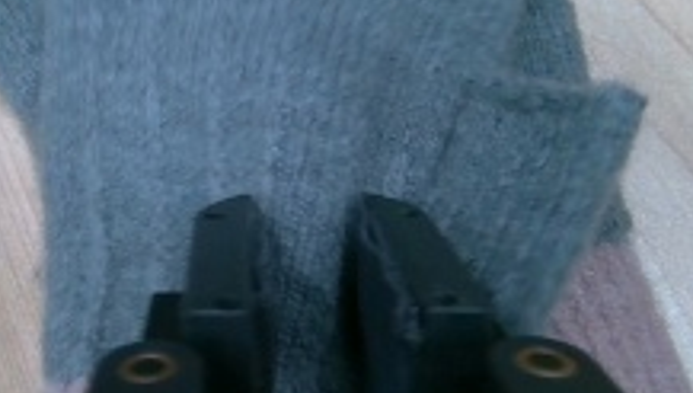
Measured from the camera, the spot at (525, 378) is 7 centimeters away.
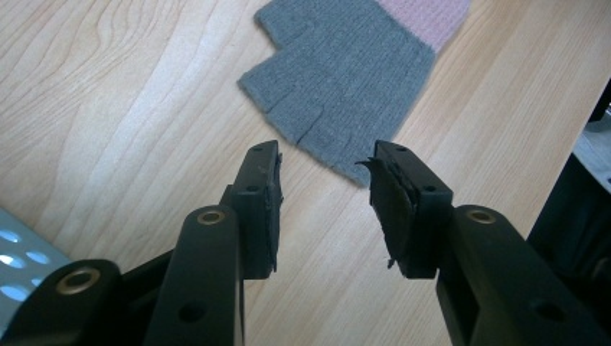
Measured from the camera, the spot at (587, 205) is 22 centimeters away.
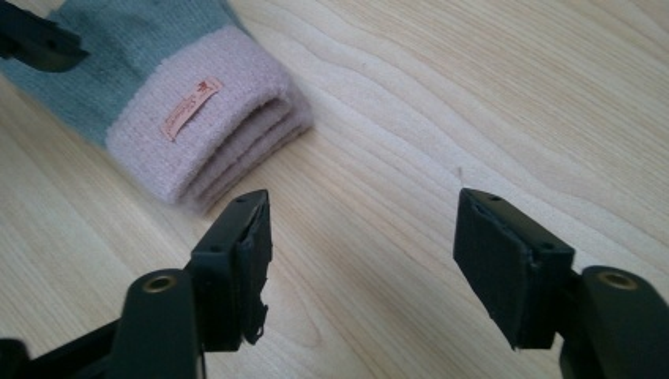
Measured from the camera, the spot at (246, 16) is 20 centimeters away.
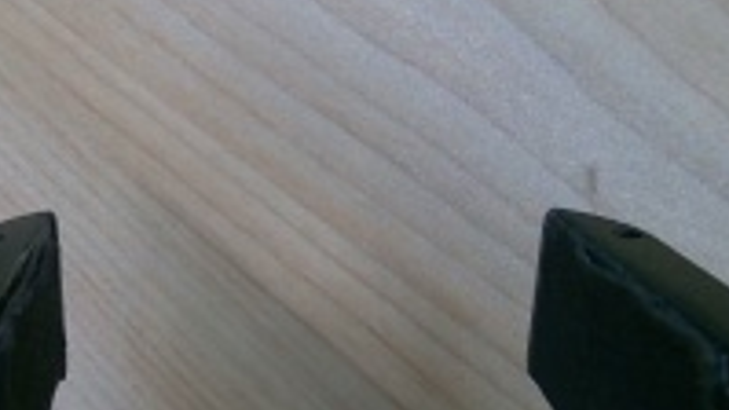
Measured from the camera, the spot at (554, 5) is 14 centimeters away.
